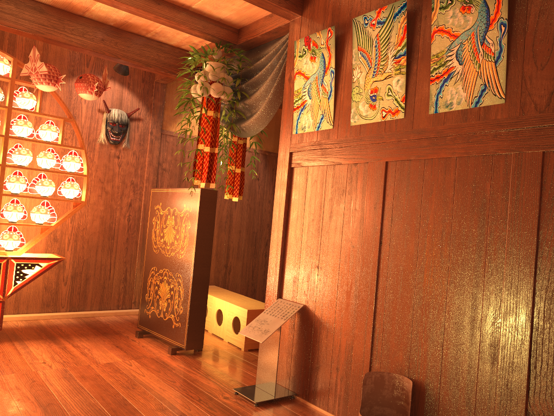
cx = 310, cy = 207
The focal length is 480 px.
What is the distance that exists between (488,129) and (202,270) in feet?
7.69

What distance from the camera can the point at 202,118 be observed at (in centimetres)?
374

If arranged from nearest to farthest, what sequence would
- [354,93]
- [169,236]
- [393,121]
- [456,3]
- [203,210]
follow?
[456,3]
[393,121]
[354,93]
[203,210]
[169,236]

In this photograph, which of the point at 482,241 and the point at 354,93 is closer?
the point at 482,241

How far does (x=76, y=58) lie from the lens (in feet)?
14.8

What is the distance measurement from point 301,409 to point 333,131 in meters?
1.60

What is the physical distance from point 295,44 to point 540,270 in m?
2.03

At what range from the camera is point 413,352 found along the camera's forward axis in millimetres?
2272

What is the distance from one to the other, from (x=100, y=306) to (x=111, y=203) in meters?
1.02

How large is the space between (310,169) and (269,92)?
2.84 feet

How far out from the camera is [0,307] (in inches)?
139

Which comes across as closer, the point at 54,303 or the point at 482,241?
the point at 482,241

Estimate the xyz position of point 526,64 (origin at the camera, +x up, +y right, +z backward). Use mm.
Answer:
(584, 883, -1953)

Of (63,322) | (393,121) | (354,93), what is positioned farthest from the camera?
(63,322)

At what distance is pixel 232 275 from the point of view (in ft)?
18.6

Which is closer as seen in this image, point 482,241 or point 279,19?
point 482,241

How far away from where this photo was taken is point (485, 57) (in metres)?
2.08

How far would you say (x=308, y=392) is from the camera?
280cm

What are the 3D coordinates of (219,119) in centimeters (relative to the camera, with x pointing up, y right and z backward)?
(70, -72, -379)

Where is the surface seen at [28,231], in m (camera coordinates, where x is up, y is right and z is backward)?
(-0.21, -2.52, -4.29)

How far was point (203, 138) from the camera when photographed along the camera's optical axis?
3.72m

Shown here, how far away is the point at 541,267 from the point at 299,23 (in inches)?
85.6

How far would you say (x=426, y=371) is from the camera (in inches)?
87.0
